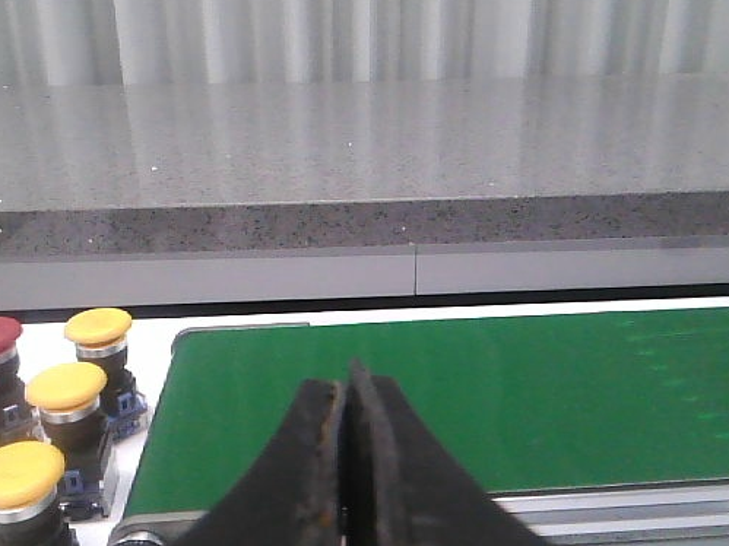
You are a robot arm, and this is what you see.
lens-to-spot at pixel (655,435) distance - 0.321 m.
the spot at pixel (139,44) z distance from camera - 1.007 m.
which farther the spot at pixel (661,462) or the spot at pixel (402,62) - The spot at pixel (402,62).
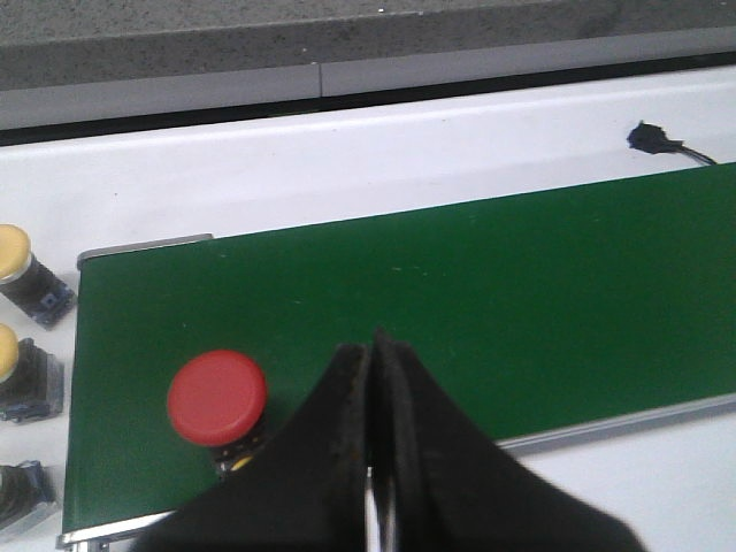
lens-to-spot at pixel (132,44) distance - 0.395 m.
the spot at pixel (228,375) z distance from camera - 0.240 m.
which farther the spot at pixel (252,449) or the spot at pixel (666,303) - The spot at pixel (666,303).
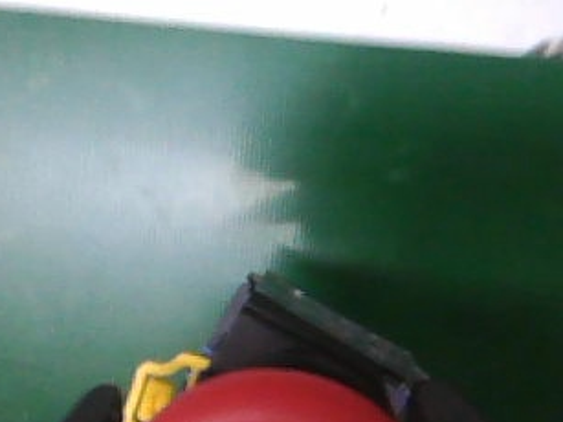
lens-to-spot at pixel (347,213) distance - 0.193 m.
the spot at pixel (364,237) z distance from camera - 0.193 m.
